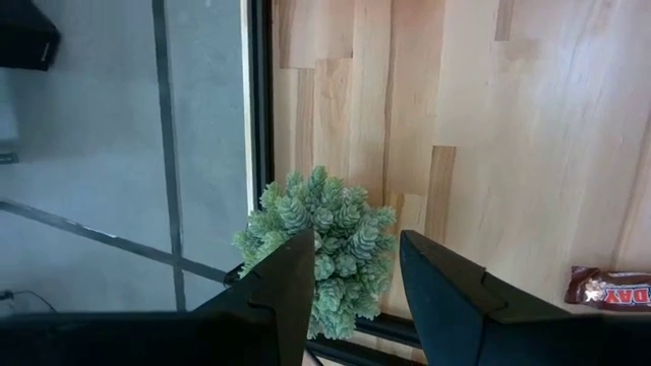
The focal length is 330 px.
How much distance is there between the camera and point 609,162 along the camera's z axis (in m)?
0.276

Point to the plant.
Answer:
(320, 244)

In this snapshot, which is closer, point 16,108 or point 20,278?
point 16,108

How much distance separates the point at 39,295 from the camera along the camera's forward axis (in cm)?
246.8

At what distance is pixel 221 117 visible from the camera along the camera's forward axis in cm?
143.9

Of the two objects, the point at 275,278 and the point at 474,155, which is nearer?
the point at 275,278

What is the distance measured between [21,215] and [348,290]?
2.972m

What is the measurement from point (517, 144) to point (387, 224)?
141mm

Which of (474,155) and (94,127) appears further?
(94,127)

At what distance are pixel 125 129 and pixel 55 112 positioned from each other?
57.8 cm

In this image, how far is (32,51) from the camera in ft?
5.433

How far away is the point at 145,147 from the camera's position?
1.670 metres

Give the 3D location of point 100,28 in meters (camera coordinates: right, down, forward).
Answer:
(-1.124, -0.774, 1.603)

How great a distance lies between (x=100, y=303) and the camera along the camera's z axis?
7.127 feet

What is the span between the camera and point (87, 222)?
6.611ft

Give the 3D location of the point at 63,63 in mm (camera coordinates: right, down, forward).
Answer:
(-1434, -664, 1764)

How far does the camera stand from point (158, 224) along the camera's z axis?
5.786ft

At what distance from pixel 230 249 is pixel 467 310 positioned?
1.637 m
